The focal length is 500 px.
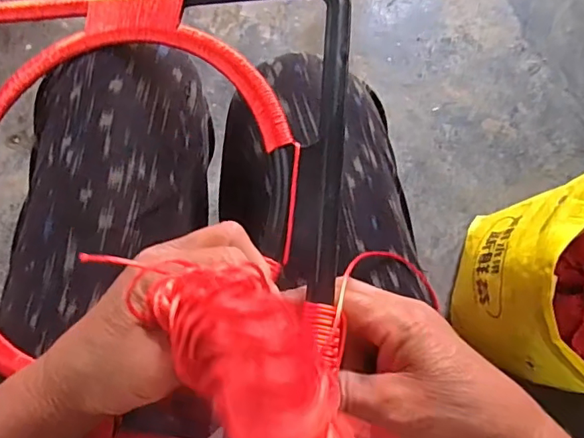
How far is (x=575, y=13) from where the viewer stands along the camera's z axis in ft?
3.081

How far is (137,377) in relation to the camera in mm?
233

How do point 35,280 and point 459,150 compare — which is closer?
point 35,280

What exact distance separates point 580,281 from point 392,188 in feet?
1.570

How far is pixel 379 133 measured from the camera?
0.427m

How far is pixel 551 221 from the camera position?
0.598 meters

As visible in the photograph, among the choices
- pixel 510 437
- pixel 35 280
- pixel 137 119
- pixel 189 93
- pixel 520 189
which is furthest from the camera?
pixel 520 189

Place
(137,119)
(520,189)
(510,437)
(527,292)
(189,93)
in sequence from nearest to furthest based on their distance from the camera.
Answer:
(510,437), (137,119), (189,93), (527,292), (520,189)

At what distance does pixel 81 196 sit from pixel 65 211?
15mm

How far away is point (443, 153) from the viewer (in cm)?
84.5

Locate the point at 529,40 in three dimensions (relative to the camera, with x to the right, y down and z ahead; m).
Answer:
(0.415, -0.317, 0.914)

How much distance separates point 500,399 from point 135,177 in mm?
265

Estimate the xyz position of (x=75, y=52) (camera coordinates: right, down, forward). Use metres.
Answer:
(-0.169, -0.130, 0.369)

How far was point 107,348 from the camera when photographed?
0.237m

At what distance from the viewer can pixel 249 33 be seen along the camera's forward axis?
869mm

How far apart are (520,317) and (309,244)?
0.388 m

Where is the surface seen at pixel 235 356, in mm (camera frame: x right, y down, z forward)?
(-24, 58, 212)

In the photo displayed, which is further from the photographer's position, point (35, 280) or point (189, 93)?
point (189, 93)

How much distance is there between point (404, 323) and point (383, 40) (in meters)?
0.720

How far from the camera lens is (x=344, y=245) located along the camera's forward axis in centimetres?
36.0

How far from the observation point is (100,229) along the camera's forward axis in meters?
0.338

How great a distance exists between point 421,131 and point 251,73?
22.23 inches

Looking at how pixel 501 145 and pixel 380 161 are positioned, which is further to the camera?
pixel 501 145
